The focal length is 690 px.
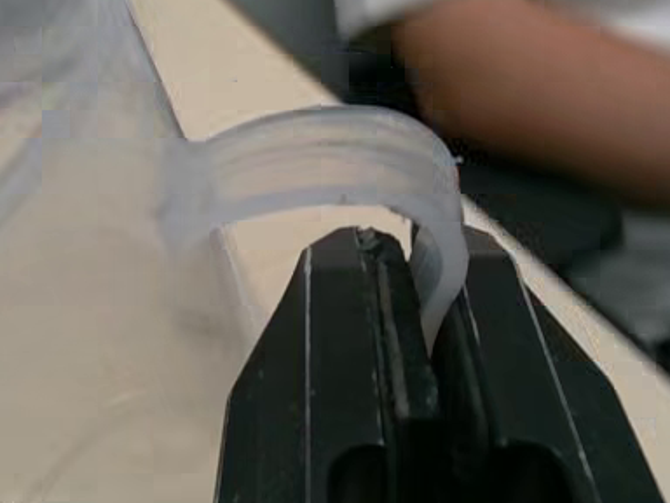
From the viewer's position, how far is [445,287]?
0.221 feet

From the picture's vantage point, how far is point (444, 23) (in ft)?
1.186

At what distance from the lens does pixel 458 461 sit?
0.198 ft

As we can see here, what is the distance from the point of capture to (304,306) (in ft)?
0.216

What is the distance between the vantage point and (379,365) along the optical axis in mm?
62

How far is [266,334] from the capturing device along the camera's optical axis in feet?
0.211

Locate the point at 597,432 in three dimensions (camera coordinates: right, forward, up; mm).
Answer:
(23, 60, -16)

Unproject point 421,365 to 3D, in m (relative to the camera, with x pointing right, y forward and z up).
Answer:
(0.008, 0.062, -0.010)

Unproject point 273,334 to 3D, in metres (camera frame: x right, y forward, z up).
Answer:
(-0.006, 0.064, -0.008)

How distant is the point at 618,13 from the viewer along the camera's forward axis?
394 mm

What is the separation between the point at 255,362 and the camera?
62mm

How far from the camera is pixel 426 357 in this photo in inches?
2.47

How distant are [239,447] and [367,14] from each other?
0.355 metres
